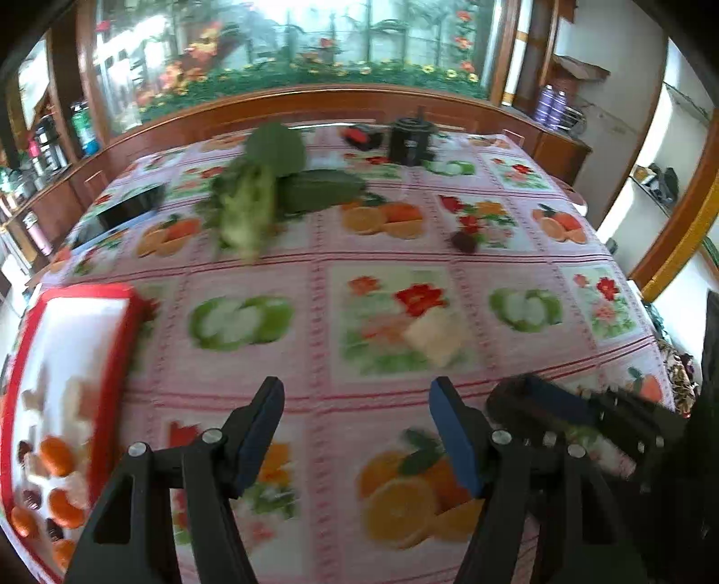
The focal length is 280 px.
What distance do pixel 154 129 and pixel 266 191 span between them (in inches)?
43.07

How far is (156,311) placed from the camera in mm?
191

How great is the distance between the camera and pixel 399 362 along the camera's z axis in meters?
0.177

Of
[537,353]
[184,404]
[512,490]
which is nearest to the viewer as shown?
[512,490]

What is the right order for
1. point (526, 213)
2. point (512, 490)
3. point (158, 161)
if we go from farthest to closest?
point (158, 161) → point (526, 213) → point (512, 490)

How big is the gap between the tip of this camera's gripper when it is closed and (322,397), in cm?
4.2

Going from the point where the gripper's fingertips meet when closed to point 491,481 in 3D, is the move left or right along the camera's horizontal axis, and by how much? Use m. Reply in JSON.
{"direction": "right", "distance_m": 0.038}

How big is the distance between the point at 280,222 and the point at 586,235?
38.2 cm

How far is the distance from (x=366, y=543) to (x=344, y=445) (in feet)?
0.206

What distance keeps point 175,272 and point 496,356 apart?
0.281 meters

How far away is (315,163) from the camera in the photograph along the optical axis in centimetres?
33.1

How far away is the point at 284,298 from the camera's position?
202 mm

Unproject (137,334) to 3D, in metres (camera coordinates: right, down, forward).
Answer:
(-0.183, 0.021, 0.177)

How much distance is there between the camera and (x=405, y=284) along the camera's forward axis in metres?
0.215

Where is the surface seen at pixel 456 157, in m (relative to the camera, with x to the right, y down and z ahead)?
(0.157, -0.236, 0.361)

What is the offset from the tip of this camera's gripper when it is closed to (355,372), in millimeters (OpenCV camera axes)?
(0, 5, 42)

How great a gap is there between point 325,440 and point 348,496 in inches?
1.42

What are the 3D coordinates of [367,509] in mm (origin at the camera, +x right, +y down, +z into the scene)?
(6, 112, 125)

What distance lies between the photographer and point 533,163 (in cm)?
36.5

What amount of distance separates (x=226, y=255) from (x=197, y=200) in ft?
0.429

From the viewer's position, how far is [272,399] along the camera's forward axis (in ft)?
0.332

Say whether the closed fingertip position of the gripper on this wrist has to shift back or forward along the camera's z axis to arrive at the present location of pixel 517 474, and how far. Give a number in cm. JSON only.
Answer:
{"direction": "back", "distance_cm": 7.5}

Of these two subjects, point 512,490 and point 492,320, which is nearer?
point 512,490

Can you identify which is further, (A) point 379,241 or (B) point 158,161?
(B) point 158,161

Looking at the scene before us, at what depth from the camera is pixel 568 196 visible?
0.830 m

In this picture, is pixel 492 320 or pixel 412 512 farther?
pixel 492 320

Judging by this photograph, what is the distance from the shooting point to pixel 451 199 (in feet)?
0.967
